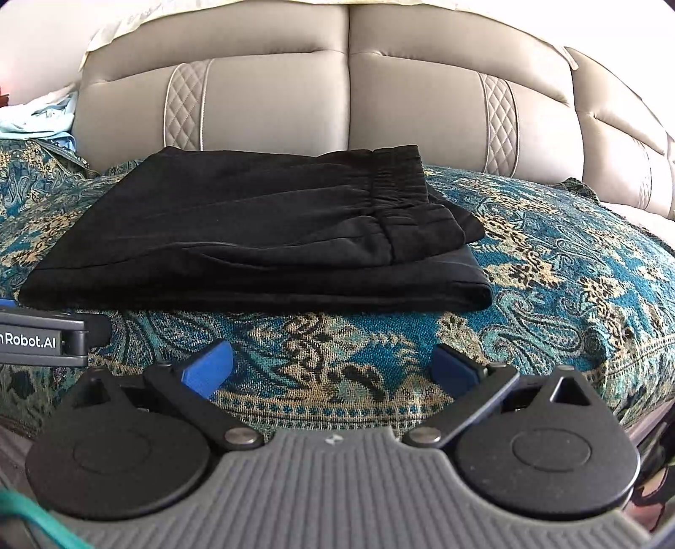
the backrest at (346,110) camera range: 56.2 centimeters
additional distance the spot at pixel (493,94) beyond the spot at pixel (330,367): 39.2 centimeters
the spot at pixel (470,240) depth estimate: 23.2 centimeters
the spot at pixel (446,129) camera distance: 55.8 centimeters
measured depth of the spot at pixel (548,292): 19.3 centimeters
